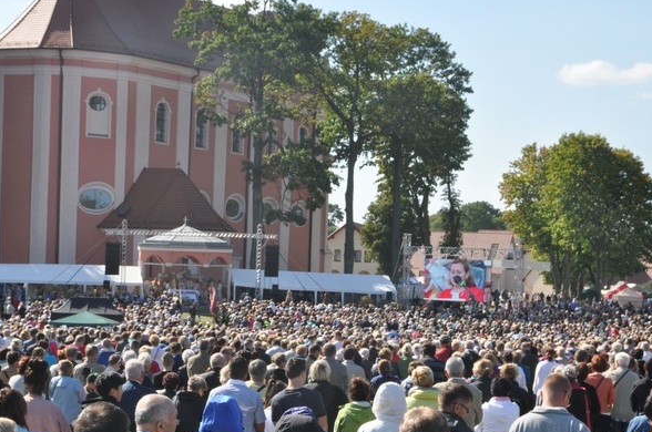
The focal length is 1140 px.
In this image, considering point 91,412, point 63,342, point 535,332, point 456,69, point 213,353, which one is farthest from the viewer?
point 456,69

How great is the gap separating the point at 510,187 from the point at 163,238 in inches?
1550

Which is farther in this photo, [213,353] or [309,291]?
[309,291]

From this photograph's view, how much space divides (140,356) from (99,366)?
48 centimetres

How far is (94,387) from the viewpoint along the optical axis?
9.75 meters

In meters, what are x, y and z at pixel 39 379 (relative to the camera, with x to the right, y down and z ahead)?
(-2.16, 1.23, 8.50)

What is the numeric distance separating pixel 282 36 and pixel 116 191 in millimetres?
10666

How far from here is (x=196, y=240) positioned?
4619 cm

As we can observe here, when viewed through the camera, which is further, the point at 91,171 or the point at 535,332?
the point at 91,171

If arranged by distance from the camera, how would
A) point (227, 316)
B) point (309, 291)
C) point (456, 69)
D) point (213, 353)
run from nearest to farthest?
point (213, 353), point (227, 316), point (309, 291), point (456, 69)

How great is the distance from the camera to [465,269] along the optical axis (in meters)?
45.0

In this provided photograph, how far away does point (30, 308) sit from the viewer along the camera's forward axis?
3019cm

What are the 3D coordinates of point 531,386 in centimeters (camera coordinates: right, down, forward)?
(281, 233, 1555)

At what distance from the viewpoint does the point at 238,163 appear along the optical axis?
195 ft

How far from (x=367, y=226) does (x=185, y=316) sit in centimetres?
4458

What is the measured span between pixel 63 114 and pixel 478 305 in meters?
20.9

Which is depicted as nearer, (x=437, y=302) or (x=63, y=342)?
(x=63, y=342)

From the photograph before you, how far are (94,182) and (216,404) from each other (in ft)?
153

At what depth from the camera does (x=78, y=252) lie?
169 ft

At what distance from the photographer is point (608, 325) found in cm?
3487

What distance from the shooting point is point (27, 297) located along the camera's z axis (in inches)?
1694

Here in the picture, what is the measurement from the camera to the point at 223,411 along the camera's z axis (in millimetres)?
7039

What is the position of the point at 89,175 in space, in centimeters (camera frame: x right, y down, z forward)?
(-1096, -187, 5246)
